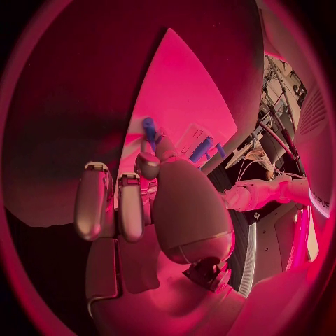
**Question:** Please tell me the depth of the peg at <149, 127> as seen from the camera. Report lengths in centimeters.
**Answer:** 11.3 centimeters

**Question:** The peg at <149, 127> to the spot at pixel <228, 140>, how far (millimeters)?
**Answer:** 376 millimeters

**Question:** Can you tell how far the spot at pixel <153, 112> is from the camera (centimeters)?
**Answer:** 10.8 centimeters

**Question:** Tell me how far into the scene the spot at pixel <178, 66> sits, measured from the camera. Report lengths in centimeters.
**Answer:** 7.5 centimeters

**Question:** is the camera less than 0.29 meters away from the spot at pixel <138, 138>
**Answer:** yep

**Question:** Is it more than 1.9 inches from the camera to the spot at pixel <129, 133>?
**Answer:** yep

